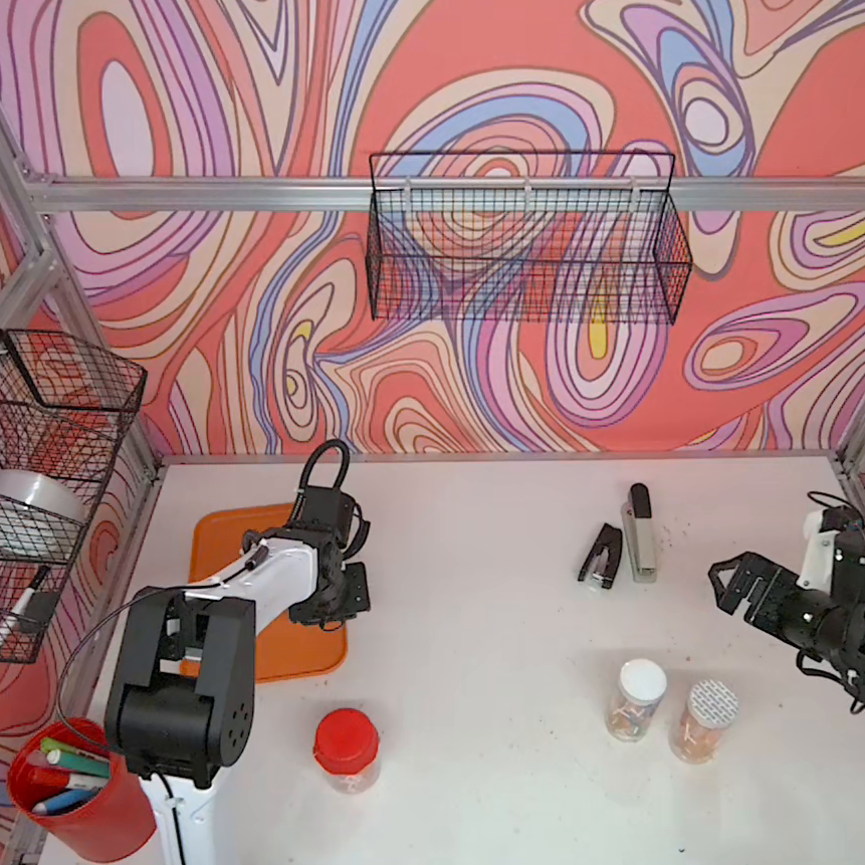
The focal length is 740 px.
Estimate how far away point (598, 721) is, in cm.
93.4
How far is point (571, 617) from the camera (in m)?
1.06
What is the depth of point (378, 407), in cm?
119.0
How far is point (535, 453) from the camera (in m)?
1.26
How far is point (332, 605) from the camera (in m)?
0.89
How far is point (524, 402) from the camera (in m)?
1.19
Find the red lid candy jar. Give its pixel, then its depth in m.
(345, 739), 0.821 m
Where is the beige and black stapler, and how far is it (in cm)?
(638, 512), 109.1 cm
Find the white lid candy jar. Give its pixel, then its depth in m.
(644, 681), 0.843 m
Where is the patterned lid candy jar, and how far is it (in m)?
(712, 705), 0.821 m
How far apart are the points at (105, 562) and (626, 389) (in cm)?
85.7
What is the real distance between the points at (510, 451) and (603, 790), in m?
0.59
